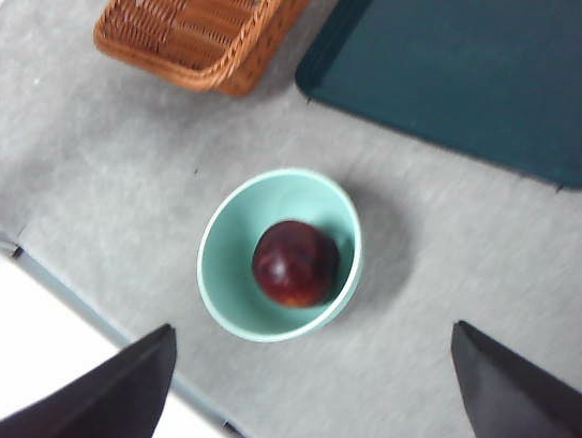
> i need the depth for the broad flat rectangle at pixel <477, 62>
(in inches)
14.5 inches
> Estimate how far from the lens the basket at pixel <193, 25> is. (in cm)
51.1 centimetres
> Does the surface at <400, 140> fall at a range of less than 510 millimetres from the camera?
yes
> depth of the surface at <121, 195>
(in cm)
47.6 centimetres
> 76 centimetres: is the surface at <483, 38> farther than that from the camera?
no
